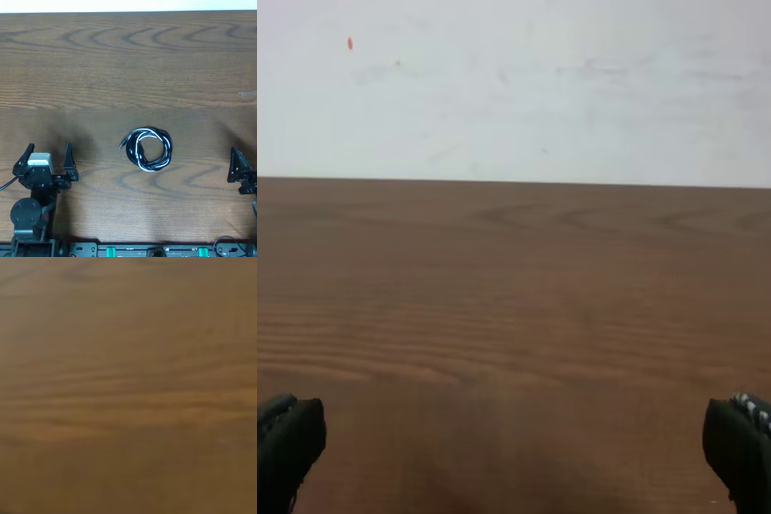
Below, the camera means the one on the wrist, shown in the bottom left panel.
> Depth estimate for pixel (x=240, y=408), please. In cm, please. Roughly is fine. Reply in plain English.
Maybe 34 centimeters.
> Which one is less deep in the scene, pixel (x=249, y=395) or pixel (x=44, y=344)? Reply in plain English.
That's pixel (x=249, y=395).
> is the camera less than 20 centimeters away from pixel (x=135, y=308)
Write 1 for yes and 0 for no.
0
